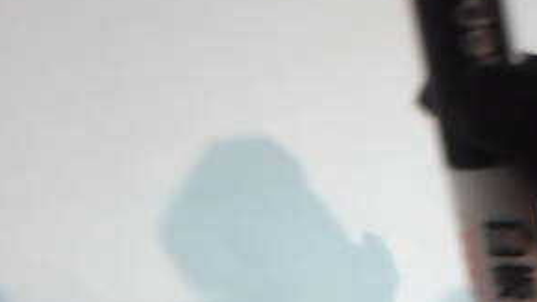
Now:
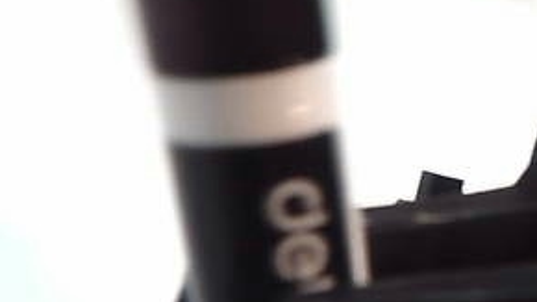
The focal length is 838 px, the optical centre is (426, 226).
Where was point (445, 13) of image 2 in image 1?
out of view
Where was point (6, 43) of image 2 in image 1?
[209, 33]
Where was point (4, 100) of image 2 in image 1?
[214, 84]
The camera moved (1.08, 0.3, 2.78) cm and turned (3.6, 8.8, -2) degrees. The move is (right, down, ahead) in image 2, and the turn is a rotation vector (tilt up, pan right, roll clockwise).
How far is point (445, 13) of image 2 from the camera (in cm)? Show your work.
In image 1: out of view, so can't triangulate
Depth by eye ≈ 60.9 cm
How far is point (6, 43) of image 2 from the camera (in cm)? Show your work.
In image 1: (209, 33)
Lens distortion: small
Without the rotation = (209, 33) rotated by (-3.6, -8.8, 2) degrees = (75, 69)
Shift in x = 75 − 6 = 69 px
Pixels from centre = 75 − 426 = -351 px
Depth = (focal length × move right − pixels from centre × move ahead) / shift = (838 × 1.08 − (-351) × 2.78) / 69 = (905.04 − (-975.78)) / 69 = 1880.82 / 69 = 27.3 cm
